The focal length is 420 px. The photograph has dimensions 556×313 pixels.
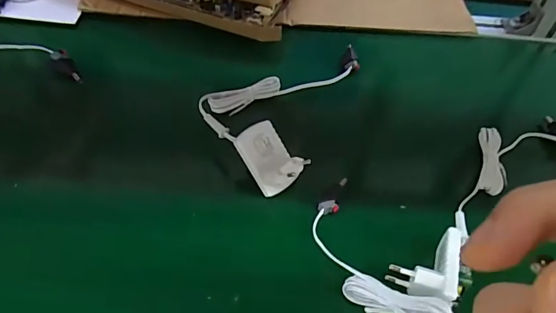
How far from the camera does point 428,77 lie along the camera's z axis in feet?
3.121

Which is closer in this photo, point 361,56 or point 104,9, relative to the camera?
point 104,9

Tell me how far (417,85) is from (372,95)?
0.114 metres

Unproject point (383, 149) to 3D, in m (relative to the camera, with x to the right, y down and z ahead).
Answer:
(0.259, -0.018, 1.036)

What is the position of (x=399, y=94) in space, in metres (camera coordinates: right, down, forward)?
(0.289, -0.148, 0.999)

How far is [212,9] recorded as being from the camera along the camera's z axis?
19.15 inches

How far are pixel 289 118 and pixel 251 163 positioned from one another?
802mm

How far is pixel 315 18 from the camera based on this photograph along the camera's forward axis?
0.538 meters

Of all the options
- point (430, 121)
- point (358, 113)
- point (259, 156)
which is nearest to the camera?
point (259, 156)

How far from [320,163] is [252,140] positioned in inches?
30.13

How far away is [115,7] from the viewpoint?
511 millimetres

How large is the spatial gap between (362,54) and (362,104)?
0.123 m

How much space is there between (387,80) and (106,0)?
0.688m

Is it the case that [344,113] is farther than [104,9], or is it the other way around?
[344,113]

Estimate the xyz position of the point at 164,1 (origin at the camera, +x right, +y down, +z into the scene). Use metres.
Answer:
(-0.133, -0.182, 0.494)

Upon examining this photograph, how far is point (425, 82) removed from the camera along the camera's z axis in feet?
3.143

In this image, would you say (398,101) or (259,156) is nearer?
(259,156)

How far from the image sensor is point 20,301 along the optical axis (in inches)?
16.62

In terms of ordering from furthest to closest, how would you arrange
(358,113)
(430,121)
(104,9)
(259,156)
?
(358,113) → (430,121) → (104,9) → (259,156)

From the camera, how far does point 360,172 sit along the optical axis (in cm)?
106.5

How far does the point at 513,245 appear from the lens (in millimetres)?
108

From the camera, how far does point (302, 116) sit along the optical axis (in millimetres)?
1133

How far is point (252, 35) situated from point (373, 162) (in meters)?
0.649
